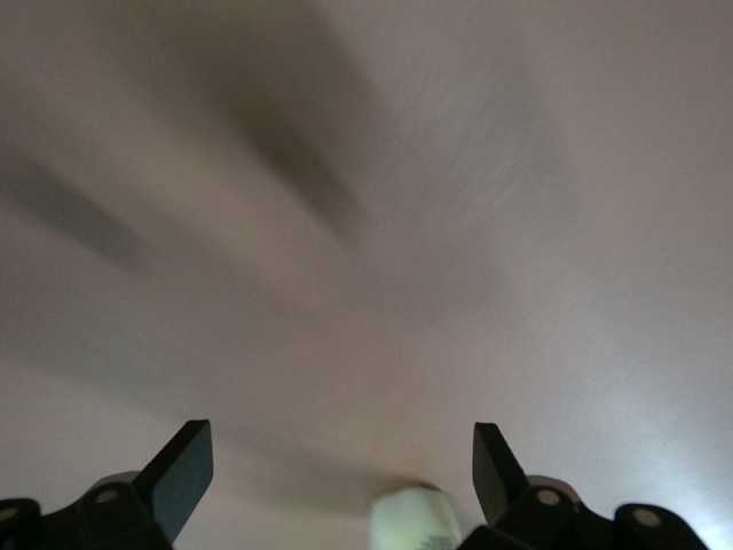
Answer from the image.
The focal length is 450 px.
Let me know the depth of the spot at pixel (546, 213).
20.0 cm
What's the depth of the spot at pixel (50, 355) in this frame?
20.8 cm
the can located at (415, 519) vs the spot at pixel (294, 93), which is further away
the can located at (415, 519)
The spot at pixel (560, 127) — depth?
17.2 cm
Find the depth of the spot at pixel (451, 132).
16.7 cm
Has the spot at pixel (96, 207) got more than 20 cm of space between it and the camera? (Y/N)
N
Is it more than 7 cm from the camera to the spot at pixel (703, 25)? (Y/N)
Y
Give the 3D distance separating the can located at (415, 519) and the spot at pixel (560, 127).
30.2 cm
